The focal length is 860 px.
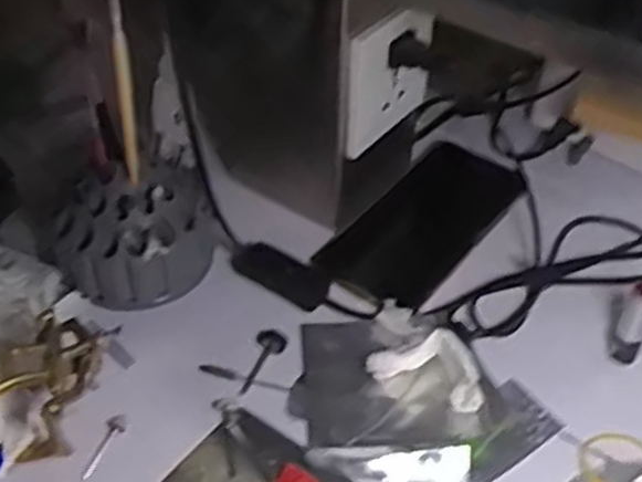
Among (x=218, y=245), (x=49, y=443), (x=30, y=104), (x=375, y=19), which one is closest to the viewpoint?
(x=49, y=443)

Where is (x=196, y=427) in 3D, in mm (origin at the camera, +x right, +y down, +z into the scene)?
(-69, 104, 480)

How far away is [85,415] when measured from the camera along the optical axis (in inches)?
18.89

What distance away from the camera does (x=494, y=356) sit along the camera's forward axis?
521 mm

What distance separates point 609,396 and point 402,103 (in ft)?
0.745

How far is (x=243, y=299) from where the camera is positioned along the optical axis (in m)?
0.540

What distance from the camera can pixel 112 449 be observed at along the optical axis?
0.468 meters

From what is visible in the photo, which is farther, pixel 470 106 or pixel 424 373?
pixel 470 106

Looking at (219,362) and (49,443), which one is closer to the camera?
(49,443)

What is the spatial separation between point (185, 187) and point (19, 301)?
123mm

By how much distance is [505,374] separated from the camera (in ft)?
1.700

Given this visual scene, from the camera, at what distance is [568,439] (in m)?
0.481

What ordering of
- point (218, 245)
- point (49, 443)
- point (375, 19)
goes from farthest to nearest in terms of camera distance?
1. point (218, 245)
2. point (375, 19)
3. point (49, 443)

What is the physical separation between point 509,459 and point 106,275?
10.28 inches

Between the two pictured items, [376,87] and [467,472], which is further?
[376,87]

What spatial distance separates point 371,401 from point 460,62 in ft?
0.869

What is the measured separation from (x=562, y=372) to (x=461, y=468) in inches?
4.00

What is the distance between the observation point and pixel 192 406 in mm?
489

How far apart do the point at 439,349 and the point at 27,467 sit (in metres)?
0.233

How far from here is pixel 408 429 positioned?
0.481 m

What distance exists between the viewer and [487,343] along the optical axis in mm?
526

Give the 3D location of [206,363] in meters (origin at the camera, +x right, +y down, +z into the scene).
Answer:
(-0.068, 0.072, 0.511)

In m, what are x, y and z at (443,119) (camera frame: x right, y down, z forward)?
(0.100, -0.099, 0.695)
